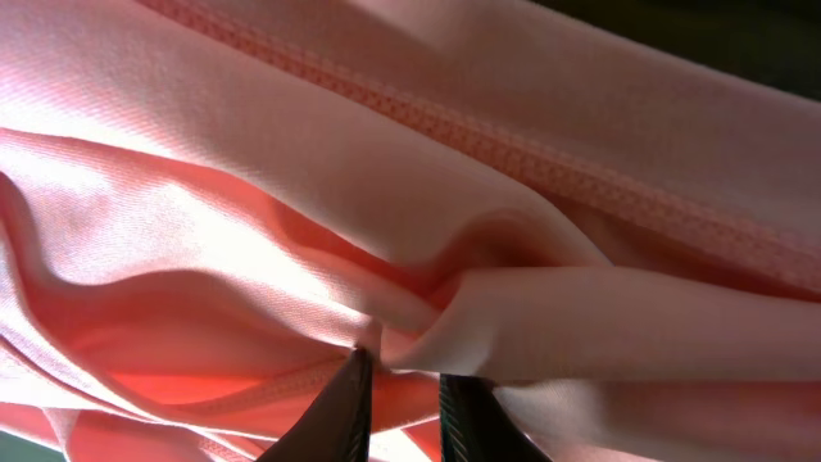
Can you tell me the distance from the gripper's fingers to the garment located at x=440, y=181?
50mm.
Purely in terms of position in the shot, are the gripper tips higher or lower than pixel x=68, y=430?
Higher.
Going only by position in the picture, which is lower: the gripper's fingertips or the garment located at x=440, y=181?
The gripper's fingertips.
